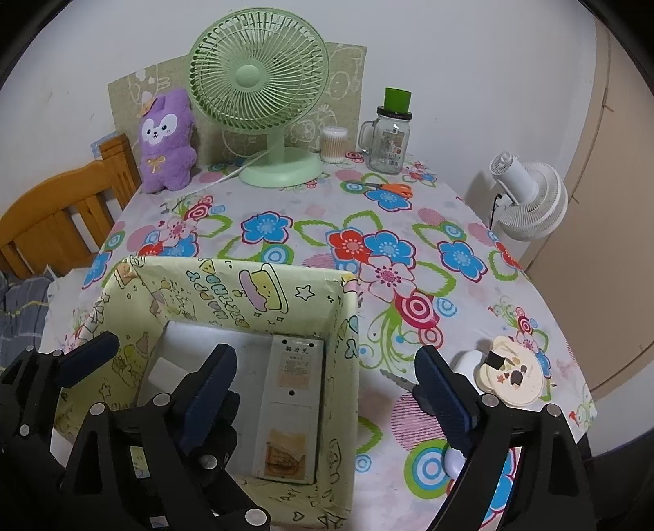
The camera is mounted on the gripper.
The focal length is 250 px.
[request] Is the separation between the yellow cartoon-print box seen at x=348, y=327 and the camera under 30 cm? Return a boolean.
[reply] True
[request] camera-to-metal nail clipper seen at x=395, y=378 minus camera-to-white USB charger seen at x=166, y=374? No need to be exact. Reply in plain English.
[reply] The extra depth of the metal nail clipper seen at x=395, y=378 over the white USB charger seen at x=166, y=374 is 6 cm.
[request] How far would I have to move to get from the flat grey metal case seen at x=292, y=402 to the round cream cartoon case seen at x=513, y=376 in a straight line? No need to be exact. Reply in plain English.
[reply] The direct distance between the flat grey metal case seen at x=292, y=402 and the round cream cartoon case seen at x=513, y=376 works out to 20 cm.
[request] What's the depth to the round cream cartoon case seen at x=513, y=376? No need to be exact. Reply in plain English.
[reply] Looking through the camera, the round cream cartoon case seen at x=513, y=376 is about 18 cm away.
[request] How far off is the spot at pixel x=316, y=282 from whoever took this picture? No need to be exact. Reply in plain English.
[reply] Judging by eye, the spot at pixel x=316, y=282 is 17 cm from the camera.
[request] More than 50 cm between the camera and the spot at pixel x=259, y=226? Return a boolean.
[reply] False
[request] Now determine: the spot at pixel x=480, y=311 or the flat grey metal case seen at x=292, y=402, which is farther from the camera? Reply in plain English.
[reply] Of the spot at pixel x=480, y=311 and the flat grey metal case seen at x=292, y=402, the one sitting further away is the spot at pixel x=480, y=311.
